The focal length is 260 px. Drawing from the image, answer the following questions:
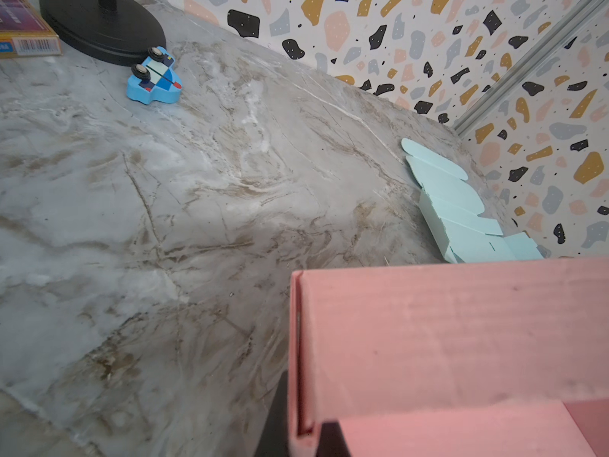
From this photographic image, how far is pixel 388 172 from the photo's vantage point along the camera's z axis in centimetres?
45.0

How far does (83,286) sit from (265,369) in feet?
0.46

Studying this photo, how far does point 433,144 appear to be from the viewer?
0.62m

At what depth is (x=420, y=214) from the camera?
43.0 centimetres

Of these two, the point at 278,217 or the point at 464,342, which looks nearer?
the point at 464,342

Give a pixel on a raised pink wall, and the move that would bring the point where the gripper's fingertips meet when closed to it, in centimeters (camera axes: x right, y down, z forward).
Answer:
(474, 336), offset (4.3, -3.1, -3.1)

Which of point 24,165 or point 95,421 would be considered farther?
point 24,165

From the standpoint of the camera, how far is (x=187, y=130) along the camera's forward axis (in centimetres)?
28.3

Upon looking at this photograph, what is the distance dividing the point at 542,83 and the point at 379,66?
16.79 inches

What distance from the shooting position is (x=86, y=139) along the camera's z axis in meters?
0.22

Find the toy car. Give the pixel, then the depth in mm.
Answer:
(155,77), 273 mm

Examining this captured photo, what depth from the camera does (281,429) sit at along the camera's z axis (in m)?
0.06

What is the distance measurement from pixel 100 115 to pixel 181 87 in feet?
0.28

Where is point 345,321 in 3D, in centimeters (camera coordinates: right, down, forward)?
(1.0, 2.2, 6.4)

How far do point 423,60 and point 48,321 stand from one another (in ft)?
2.46

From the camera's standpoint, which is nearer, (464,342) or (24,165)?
(464,342)

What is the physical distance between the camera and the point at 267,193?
29.3 cm

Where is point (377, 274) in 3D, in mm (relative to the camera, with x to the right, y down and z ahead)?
(21, 13, 75)

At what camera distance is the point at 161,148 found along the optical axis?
0.840ft
